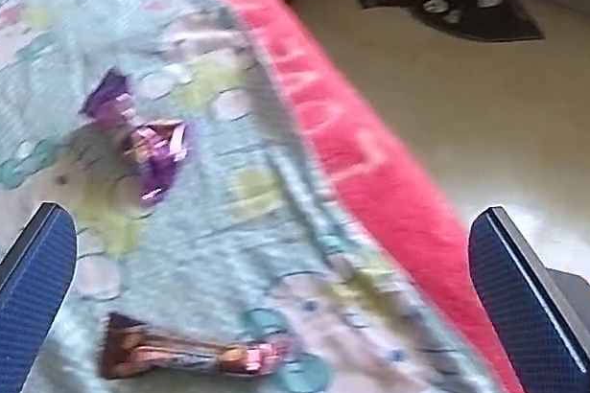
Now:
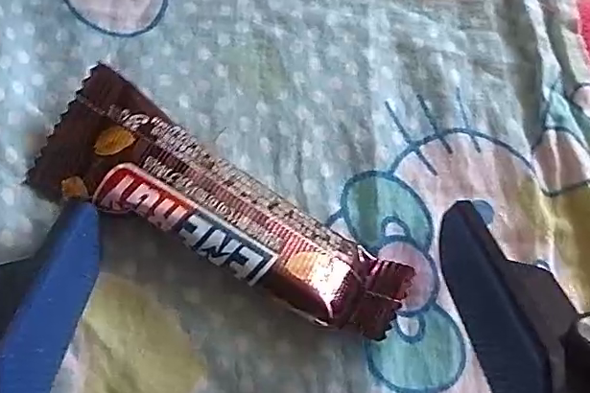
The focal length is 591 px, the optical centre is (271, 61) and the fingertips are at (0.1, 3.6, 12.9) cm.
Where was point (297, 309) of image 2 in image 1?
[238, 374]
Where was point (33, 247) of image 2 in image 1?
out of view
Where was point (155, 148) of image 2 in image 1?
[150, 336]
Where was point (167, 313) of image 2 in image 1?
out of view
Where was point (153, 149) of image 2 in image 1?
[149, 336]
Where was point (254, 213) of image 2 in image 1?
[203, 344]
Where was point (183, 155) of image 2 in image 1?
[163, 334]
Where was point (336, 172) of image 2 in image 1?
[234, 317]
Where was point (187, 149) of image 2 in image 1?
[164, 332]
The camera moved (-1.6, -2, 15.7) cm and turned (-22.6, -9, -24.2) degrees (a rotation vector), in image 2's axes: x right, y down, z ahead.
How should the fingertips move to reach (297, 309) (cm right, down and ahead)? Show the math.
Match in image 1: (238, 374)
Lens distortion: too large to triangulate
Depth by eye ≈ 11.1 cm
Right of the camera ≈ 0.5 cm
Down from the camera ≈ 5.0 cm
Offset = (right, down, depth) − fingertips = (0.5, 5.0, 11.1) − (0.1, 3.6, 12.9) = (0.4, 1.4, -1.8) cm
Between the fingers? yes
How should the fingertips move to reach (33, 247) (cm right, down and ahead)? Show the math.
Match in image 1: out of view, so can't triangulate
Depth by eye ≈ 11.7 cm
Right of the camera ≈ -5.2 cm
Down from the camera ≈ 4.1 cm
Offset = (right, down, depth) − fingertips = (-5.2, 4.1, 11.7) − (0.1, 3.6, 12.9) = (-5.3, 0.5, -1.2) cm
Between the fingers? no
